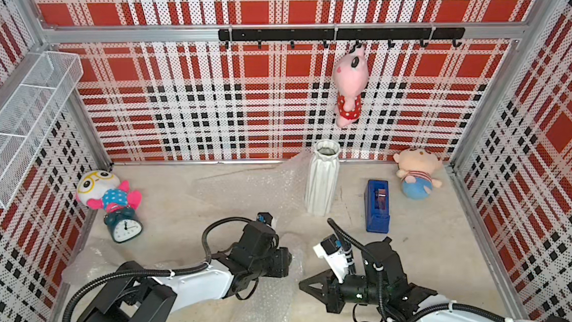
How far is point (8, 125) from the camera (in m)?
0.765
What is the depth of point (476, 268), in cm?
99.9
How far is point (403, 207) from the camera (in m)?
1.130
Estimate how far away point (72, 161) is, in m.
1.086
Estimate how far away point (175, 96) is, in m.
1.086
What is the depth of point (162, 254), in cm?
103.9
